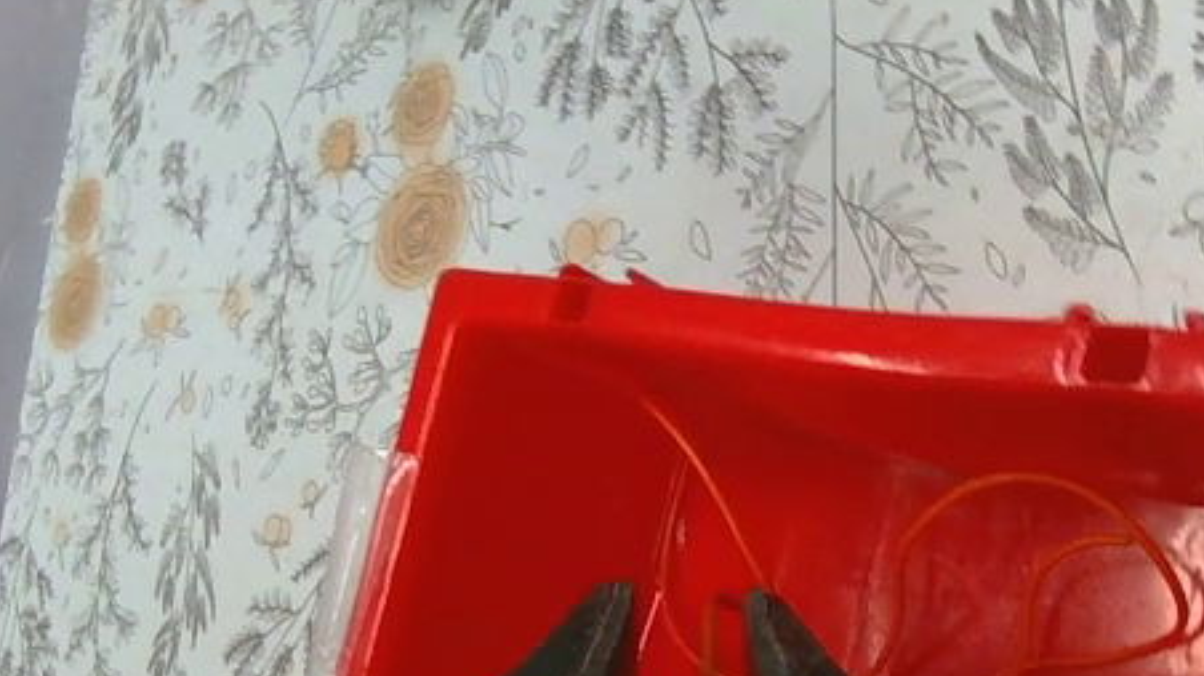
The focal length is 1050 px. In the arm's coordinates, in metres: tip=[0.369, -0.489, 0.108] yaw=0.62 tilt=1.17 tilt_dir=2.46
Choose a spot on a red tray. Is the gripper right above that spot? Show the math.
Red tray: at (520, 504)
Spot straight below the gripper: (899, 644)
Offset right in the picture ≈ -0.057 m
Offset up in the picture ≈ 0.026 m
Picture right, in the arm's axes = (cos(yaw), sin(yaw)) = (cos(0.62), sin(0.62)) = (0.814, 0.581)
Picture up, in the arm's axes = (-sin(yaw), cos(yaw)) = (-0.581, 0.814)
Move = offset right × picture right + offset up × picture up = -0.057 × (0.814, 0.581) + 0.026 × (-0.581, 0.814) = (-0.062, -0.012) m
New position = tip + move = (0.369, -0.489) + (-0.062, -0.012) = (0.307, -0.501) m
Length of the move = √((-0.062)² + (-0.012)²) = 0.063 m
Lined up (within 0.02 m)? 0.063 ≥ 0.02, so no
